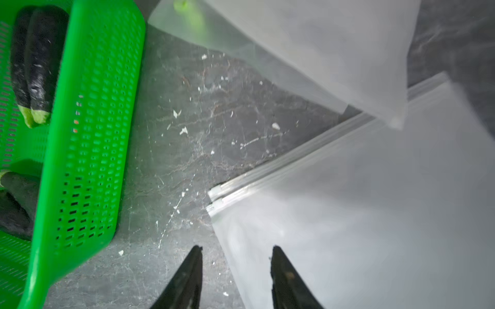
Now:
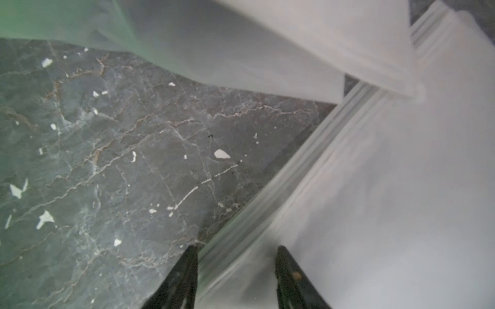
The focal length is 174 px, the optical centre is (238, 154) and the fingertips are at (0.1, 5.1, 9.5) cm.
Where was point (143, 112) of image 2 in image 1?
[242, 93]
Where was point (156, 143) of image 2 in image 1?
[244, 110]
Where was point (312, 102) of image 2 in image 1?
[336, 113]
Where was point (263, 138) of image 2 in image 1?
[301, 124]
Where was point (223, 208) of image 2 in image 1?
[268, 154]
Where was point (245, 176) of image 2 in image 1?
[284, 141]
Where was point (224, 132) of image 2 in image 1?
[280, 115]
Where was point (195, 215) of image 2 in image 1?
[253, 152]
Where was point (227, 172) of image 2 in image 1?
[276, 136]
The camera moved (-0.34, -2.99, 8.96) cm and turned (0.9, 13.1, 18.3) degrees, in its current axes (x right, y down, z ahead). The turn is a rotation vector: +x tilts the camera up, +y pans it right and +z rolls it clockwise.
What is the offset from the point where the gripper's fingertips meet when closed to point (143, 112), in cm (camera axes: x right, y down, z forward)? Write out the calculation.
In image 1: (242, 93)
Lens distortion: small
Corrected for the turn = (242, 93) rotated by (-0.9, -13.1, -18.3) degrees = (183, 102)
Shift in x = 183 - 143 = 40 px
Pixels from centre = 183 - 238 = -55 px
Depth = (focal length · move right - pixels from centre · move ahead) / shift = (174 · (-0.34) - (-55) · 8.96) / 40 = (-59.16 - (-492.8)) / 40 = 433.64 / 40 = 10.8 cm
Right of the camera = (x - centre x) · depth / focal length = (143 - 238) · 10.8 / 174 = -5.9 cm
Down from the camera = (y - centre y) · depth / focal length = (112 - 154) · 10.8 / 174 = -2.6 cm
From the fingertips = (right, down, depth) - fingertips = (-5.9, -2.6, 10.8) - (0.1, 5.1, 9.5) = (-6.0, -7.7, 1.3) cm
Would the fingertips close on that exact spot? no
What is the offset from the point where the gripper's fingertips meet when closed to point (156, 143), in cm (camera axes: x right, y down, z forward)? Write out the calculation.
In image 1: (244, 110)
Lens distortion: small
Corrected for the turn = (244, 110) rotated by (-0.9, -13.1, -18.3) degrees = (190, 118)
Shift in x = 190 - 156 = 34 px
Pixels from centre = 190 - 238 = -48 px
Depth = (focal length · move right - pixels from centre · move ahead) / shift = (174 · (-0.34) - (-48) · 8.96) / 34 = (-59.16 - (-430.08)) / 34 = 370.92 / 34 = 10.9 cm
Right of the camera = (x - centre x) · depth / focal length = (156 - 238) · 10.9 / 174 = -5.1 cm
Down from the camera = (y - centre y) · depth / focal length = (143 - 154) · 10.9 / 174 = -0.7 cm
From the fingertips = (right, down, depth) - fingertips = (-5.1, -0.7, 10.9) - (0.1, 5.1, 9.5) = (-5.2, -5.8, 1.4) cm
Would the fingertips close on that exact spot? no
